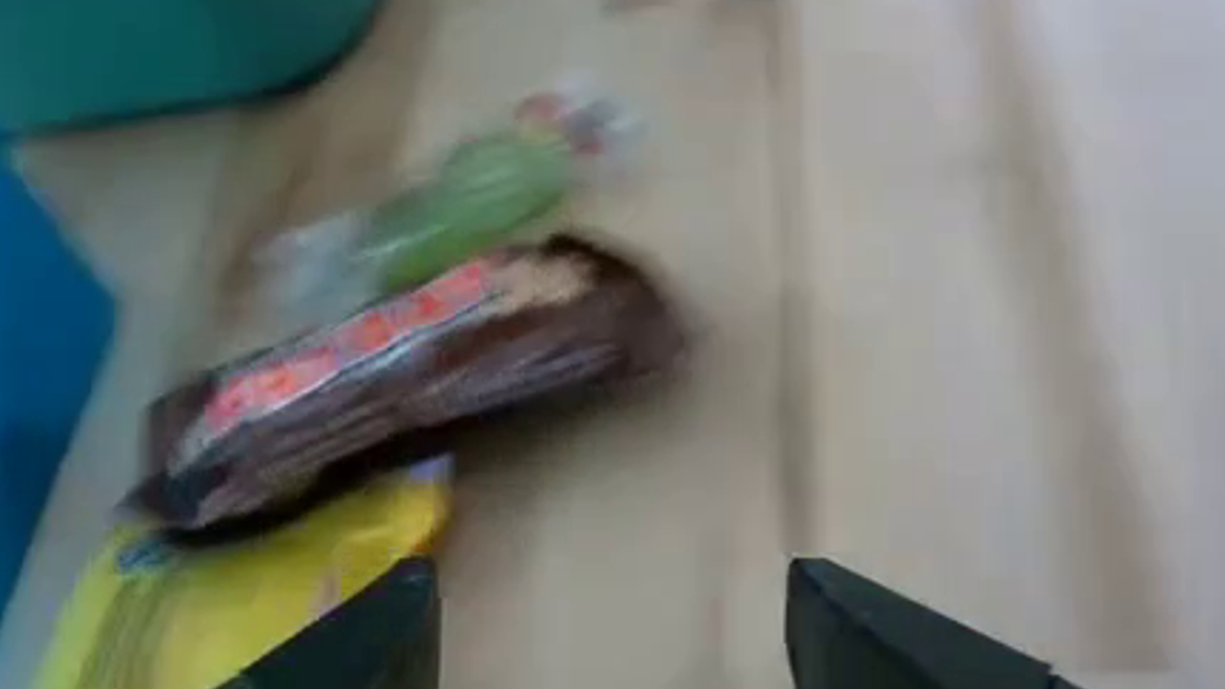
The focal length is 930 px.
Q1. Roughly how long would you say the dark brown-red candy bar at (539, 325) is?
A1. 9.2 centimeters.

Q2. how wide the dark brown-red candy bar at (539, 325) is?
A2. Close to 2.7 centimeters.

Q3. Give me the direct distance from the dark brown-red candy bar at (539, 325) to the yellow packet at (178, 613).
A3. Roughly 7.8 centimeters.

Q4. Tell me how far into the scene the yellow packet at (178, 613) sits, measured from the camera.
A4. About 15.5 centimeters from the camera.

